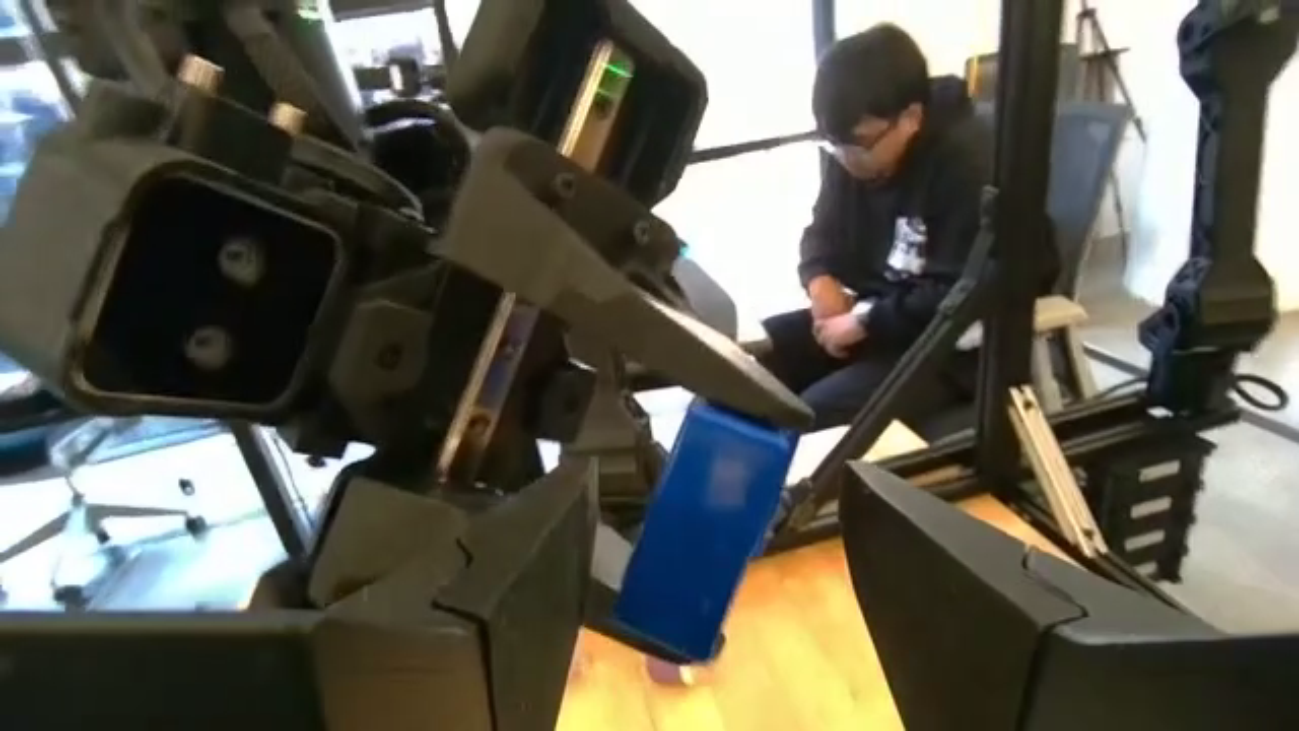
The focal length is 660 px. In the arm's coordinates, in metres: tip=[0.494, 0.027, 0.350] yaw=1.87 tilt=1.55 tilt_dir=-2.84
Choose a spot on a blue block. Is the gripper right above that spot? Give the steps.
Blue block: at (701, 530)
Where the gripper would land: (716, 487)
Error right in the picture ≈ -0.003 m
Error up in the picture ≈ -0.015 m
Picture right, in the arm's axes = (cos(yaw), sin(yaw)) = (cos(1.87), sin(1.87)) = (-0.295, 0.956)
Picture up, in the arm's axes = (-sin(yaw), cos(yaw)) = (-0.956, -0.295)
Move = error right × picture right + error up × picture up = -0.003 × (-0.295, 0.956) + (-0.015) × (-0.956, -0.295) = (0.015, 0.002) m
New position = tip + move = (0.494, 0.027) + (0.015, 0.002) = (0.509, 0.029) m
Distance to move = √(0.015² + 0.002²) = 0.015 m
Lined up (within 0.02 m)? 0.015 < 0.02, so yes
